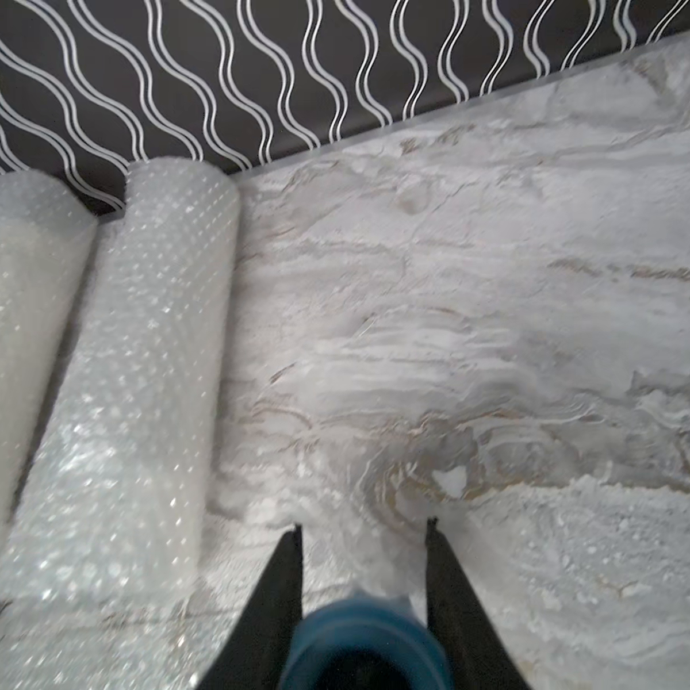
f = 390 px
Prompt: I want to know how far the bubble wrap at x=108, y=523 is from the camera. (in centimeters) Just the number.
Response: 20.3

Prompt: Compute the real length of the bubble wrap at x=108, y=523. (in centimeters) Just the number.
Response: 29.8

